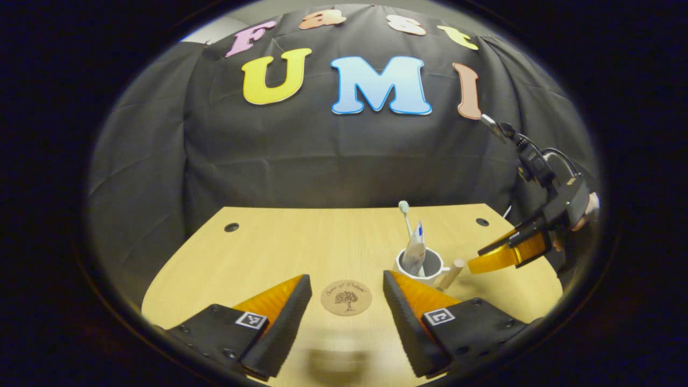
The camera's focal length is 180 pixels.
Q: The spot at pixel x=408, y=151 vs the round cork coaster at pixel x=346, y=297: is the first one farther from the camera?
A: Yes.
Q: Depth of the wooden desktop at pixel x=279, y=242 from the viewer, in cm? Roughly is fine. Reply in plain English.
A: The distance between the lens and the wooden desktop at pixel x=279, y=242 is 45 centimetres.
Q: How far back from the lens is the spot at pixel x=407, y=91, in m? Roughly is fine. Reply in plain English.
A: Relative to the camera, the spot at pixel x=407, y=91 sits at a depth of 0.50 metres.
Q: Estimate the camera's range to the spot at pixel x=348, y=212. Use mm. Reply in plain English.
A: From the viewpoint of this photo, the spot at pixel x=348, y=212 is 606 millimetres away.
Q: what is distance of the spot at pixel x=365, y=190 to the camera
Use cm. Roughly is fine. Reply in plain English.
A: Seen from the camera, the spot at pixel x=365, y=190 lies at a depth of 69 centimetres.
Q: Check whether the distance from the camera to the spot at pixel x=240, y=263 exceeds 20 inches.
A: No.
